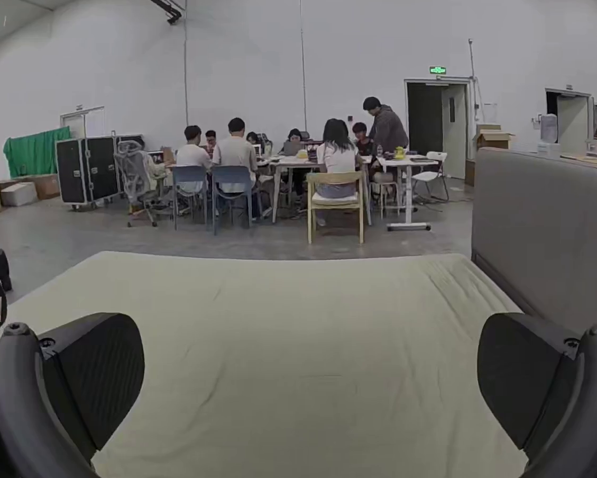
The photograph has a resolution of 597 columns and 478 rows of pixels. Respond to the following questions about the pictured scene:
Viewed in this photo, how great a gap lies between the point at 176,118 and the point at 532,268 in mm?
6626

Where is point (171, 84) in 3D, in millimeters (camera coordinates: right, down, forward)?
(-2838, -3225, 5554)

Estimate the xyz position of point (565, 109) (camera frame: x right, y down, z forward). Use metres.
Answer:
(7.380, -3.083, 5.505)

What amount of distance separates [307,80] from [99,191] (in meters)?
4.571

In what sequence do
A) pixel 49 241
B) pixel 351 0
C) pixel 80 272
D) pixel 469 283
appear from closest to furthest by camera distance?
pixel 469 283 < pixel 80 272 < pixel 49 241 < pixel 351 0

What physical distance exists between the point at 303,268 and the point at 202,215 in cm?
329.6

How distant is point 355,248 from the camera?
2.864m

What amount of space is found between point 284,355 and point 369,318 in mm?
309

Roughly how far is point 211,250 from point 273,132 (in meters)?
3.600

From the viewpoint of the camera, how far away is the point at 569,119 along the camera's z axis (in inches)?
216.52

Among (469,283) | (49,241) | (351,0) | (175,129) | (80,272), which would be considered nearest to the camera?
(469,283)

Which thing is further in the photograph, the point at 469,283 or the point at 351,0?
the point at 351,0

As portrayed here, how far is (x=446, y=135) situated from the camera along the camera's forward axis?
20.335 ft

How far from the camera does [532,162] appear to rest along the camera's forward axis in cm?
75.1

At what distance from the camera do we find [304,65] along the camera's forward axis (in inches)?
206.00

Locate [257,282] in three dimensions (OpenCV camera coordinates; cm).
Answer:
(-16.8, 18.5, 124.9)

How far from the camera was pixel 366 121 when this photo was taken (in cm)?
553.4

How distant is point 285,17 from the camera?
16.100ft

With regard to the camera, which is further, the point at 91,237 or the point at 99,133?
the point at 99,133

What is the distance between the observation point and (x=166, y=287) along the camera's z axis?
1210mm

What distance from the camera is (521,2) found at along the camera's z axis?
4.126 m

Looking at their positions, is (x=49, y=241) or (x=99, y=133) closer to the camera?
(x=49, y=241)

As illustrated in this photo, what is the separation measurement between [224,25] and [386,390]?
6.694 meters
